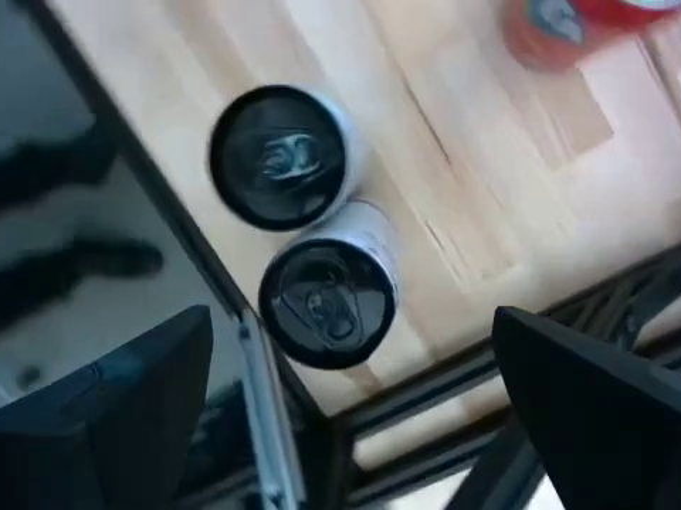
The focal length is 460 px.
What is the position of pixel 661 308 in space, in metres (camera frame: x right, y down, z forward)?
(0.193, 0.032, 0.283)

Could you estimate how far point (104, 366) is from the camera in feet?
0.240

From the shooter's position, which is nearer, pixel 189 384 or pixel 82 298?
pixel 189 384

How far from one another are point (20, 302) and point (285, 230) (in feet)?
1.064

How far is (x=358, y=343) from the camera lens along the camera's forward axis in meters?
0.179

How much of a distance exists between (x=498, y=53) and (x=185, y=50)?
20.9 centimetres

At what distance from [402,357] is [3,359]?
0.346 metres

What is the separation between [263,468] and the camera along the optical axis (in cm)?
29.5

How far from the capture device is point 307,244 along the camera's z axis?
0.175 meters

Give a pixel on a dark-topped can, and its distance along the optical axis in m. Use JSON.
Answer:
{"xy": [327, 301], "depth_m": 0.178}

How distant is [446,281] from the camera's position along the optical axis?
331 mm

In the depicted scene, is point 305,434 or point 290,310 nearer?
point 290,310

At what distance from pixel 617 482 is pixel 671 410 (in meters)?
0.017

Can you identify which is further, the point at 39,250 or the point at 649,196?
the point at 39,250

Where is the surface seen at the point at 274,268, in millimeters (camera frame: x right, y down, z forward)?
(-26, 5, 179)

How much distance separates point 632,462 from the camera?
0.226ft

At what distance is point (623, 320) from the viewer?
0.273 m

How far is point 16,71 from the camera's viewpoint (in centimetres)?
33.1
